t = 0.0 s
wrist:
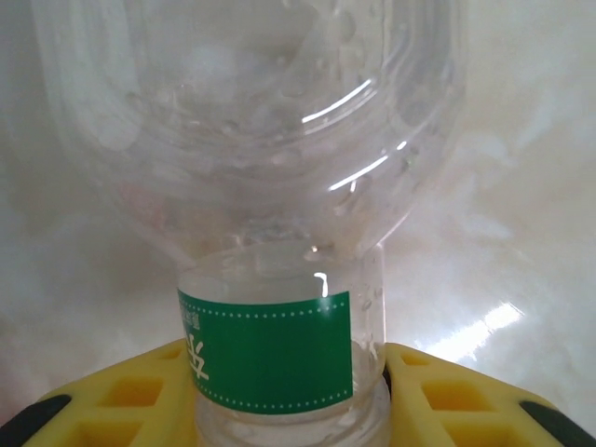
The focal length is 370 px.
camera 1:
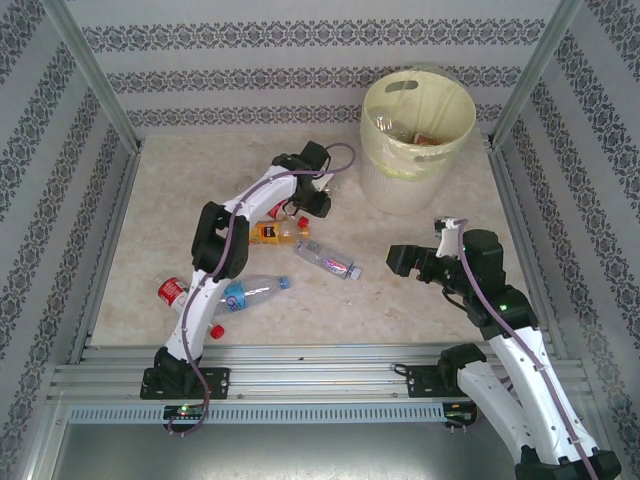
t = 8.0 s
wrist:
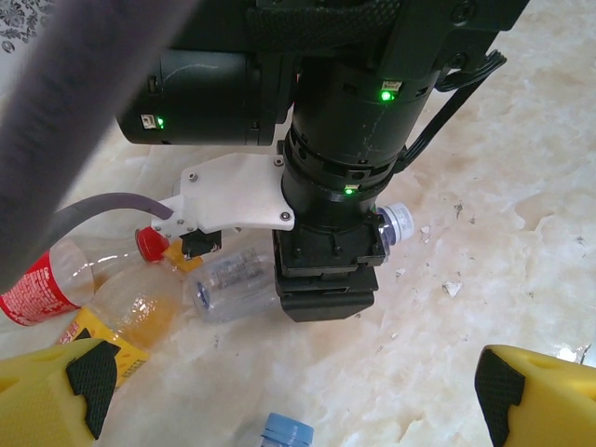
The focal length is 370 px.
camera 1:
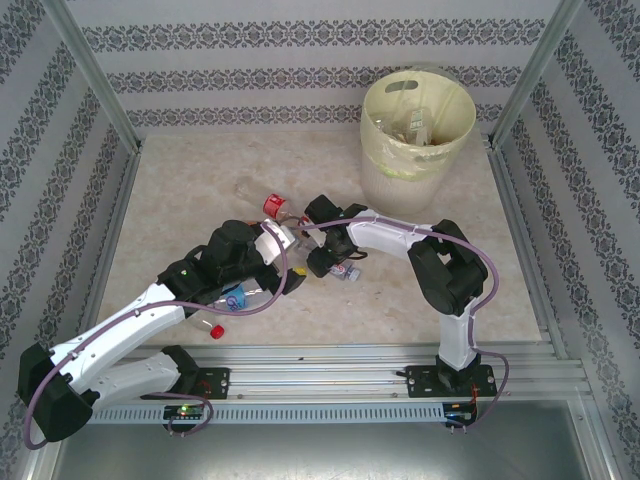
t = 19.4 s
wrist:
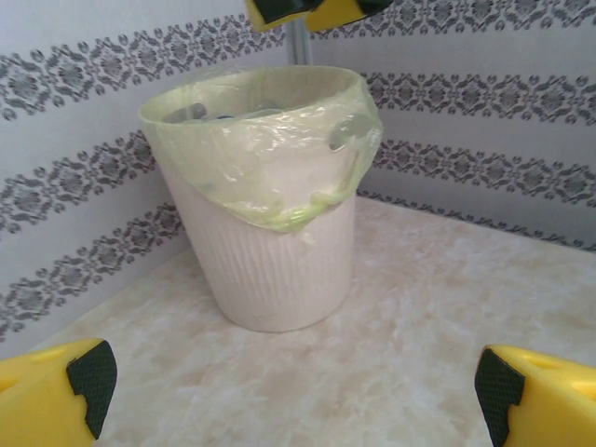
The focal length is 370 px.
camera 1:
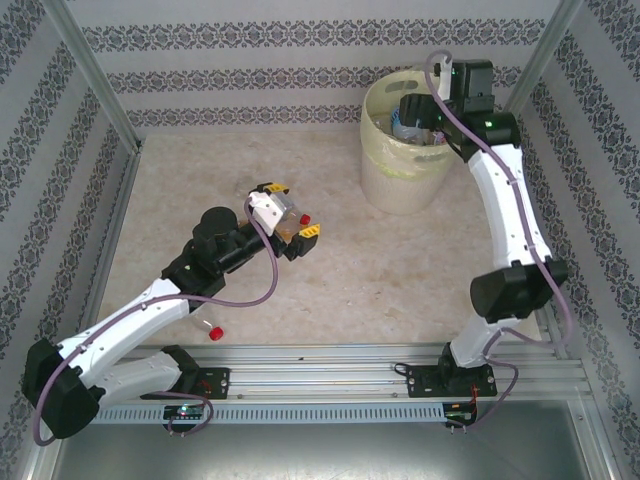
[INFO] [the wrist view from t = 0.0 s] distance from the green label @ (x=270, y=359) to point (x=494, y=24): 11.7cm
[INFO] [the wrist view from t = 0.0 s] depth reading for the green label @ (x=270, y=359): 5.8cm
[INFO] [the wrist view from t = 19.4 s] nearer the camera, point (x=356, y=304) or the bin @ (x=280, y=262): the bin @ (x=280, y=262)
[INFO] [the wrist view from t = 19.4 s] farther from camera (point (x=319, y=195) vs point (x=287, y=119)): point (x=319, y=195)
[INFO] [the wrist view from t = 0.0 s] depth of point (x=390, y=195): 11.4cm
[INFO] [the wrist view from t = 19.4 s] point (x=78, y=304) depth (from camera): 57.3cm
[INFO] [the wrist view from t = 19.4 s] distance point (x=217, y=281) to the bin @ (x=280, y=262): 10.6cm
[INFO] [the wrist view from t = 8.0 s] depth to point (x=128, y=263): 33.6cm
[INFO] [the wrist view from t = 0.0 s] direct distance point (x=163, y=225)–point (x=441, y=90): 9.4cm
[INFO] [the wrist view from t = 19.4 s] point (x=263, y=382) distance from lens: 43.9cm
